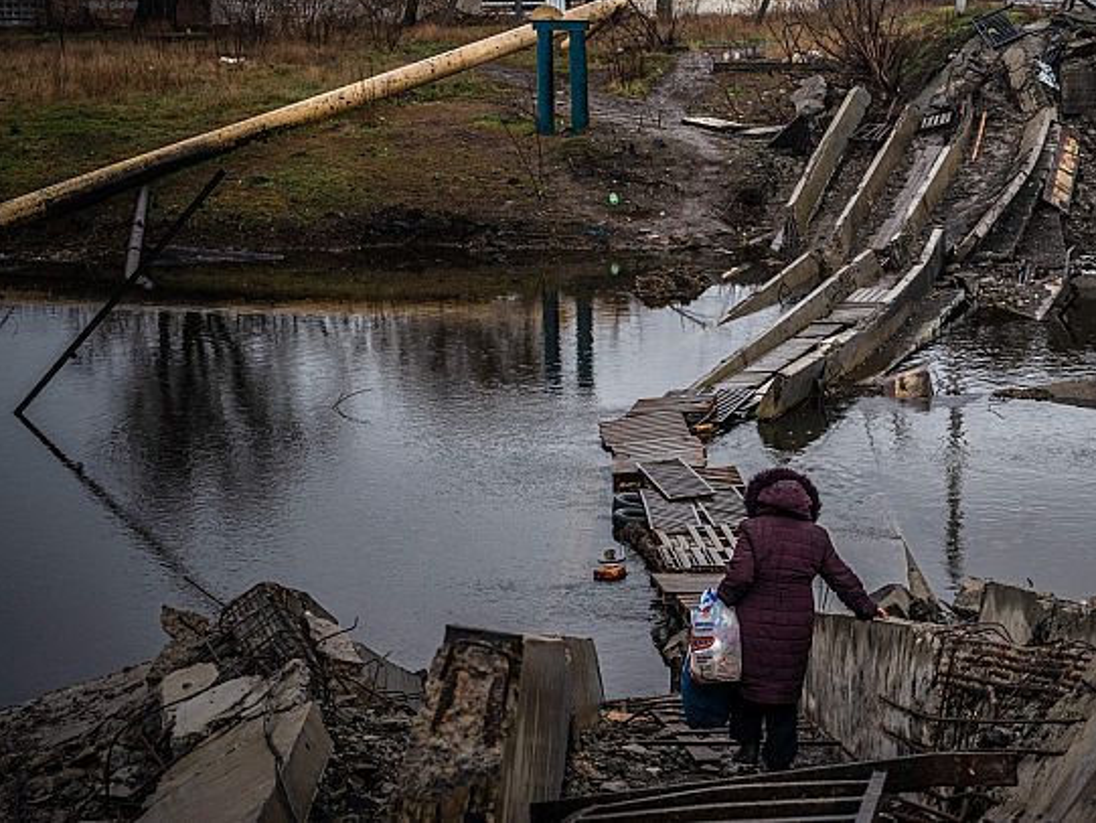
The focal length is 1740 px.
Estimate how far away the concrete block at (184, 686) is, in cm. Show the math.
Edge pixels: (159, 694), (217, 668)
True size ≈ 26.5 cm
Apparent size = √((217 - 159)² + (694 - 668)²) = 64 px
Depth = focal length · true size / apparent size = 1740 · 26.5 / 64 = 720.5 cm
